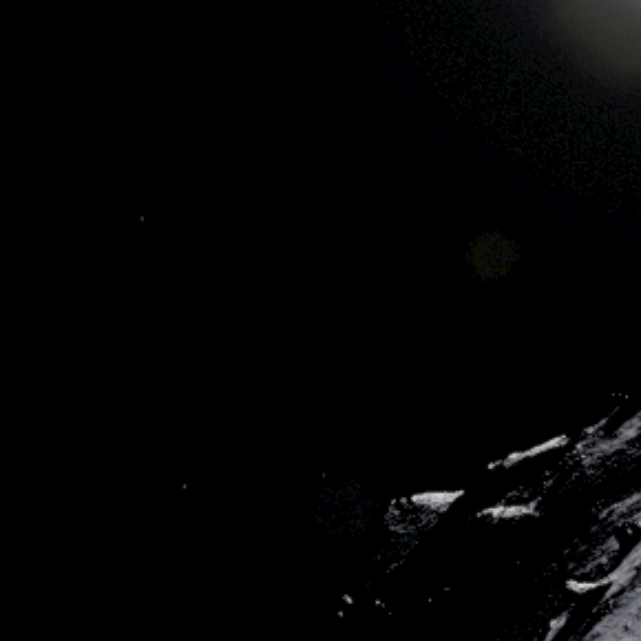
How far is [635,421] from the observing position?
50.8 metres

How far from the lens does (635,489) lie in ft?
120

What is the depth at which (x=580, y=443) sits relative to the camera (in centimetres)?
5759

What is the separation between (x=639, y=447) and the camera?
42254mm

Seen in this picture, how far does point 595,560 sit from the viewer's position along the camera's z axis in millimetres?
29686
